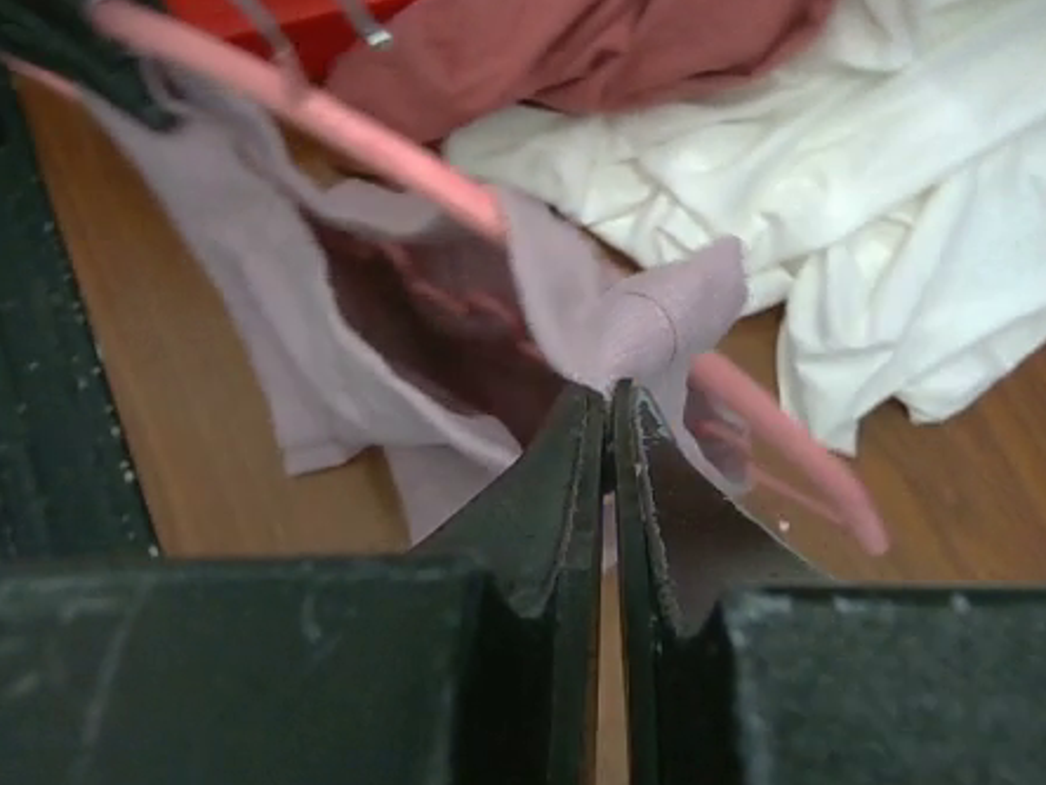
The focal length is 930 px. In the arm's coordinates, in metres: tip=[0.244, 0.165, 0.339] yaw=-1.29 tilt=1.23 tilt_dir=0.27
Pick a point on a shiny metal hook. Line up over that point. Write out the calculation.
Shiny metal hook: pixel (257, 8)
Going straight down, the gripper lands at: (600, 557)
Error right in the picture ≈ -0.174 m
Error up in the picture ≈ 0.262 m
Picture right, in the arm's axes = (cos(yaw), sin(yaw)) = (cos(-1.29), sin(-1.29)) = (0.277, -0.961)
Picture up, in the arm's axes = (-sin(yaw), cos(yaw)) = (0.961, 0.277)
Move = error right · picture right + error up · picture up = -0.174 · (0.277, -0.961) + 0.262 · (0.961, 0.277) = (0.204, 0.240) m
Target = tip + move = (0.244, 0.165) + (0.204, 0.240) = (0.448, 0.405) m
Length of the move = √(0.204² + 0.240²) = 0.315 m
Already lined up (within 0.02 m)? 0.315 ≥ 0.02, so no
